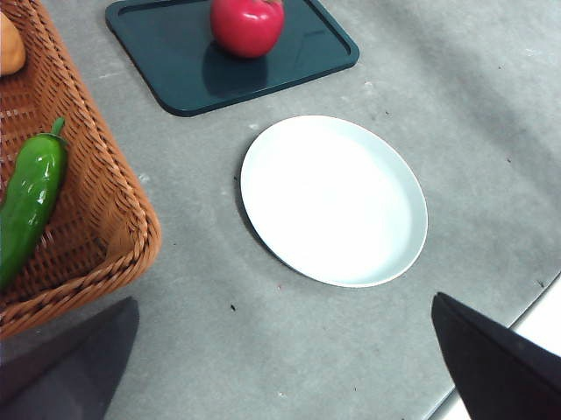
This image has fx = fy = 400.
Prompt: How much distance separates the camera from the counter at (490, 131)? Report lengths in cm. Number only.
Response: 51.8

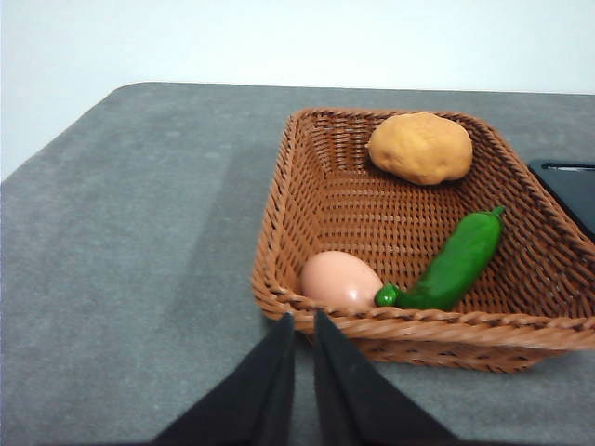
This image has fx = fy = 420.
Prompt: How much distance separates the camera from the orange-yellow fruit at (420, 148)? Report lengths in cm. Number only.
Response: 37.1

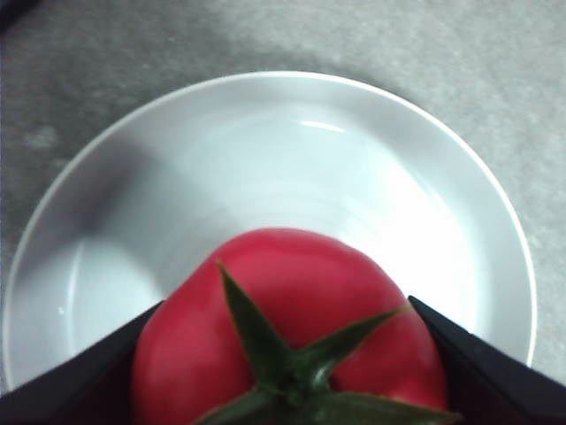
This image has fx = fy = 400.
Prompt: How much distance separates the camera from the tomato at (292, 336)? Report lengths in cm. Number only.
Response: 7.0

